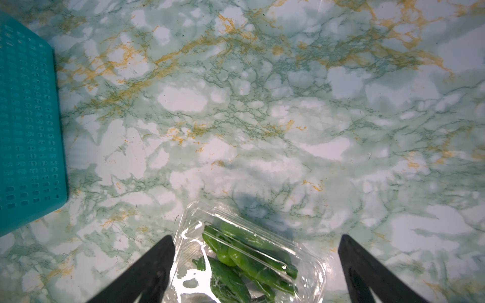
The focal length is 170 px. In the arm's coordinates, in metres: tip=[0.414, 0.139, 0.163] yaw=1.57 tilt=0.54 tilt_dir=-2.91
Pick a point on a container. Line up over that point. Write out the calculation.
Container: pixel (275, 264)
Spot straight below the gripper: (266, 193)
Gap right in the picture: about 0.013 m
Gap up in the picture: about -0.080 m
Picture right, in the arm's axes = (cos(yaw), sin(yaw)) = (cos(1.57), sin(1.57)) = (0.001, 1.000)
Picture up, in the arm's axes = (-sin(yaw), cos(yaw)) = (-1.000, 0.001)
Move = gap right * picture right + gap up * picture up = 0.013 * (0.001, 1.000) + (-0.080) * (-1.000, 0.001) = (0.080, 0.013) m
Target = tip + move = (0.414, 0.139) + (0.080, 0.013) = (0.494, 0.152) m
Distance to move = sqrt(0.080^2 + 0.013^2) = 0.081 m
Lined up before the move (within 0.02 m)? 0.081 >= 0.02, so no
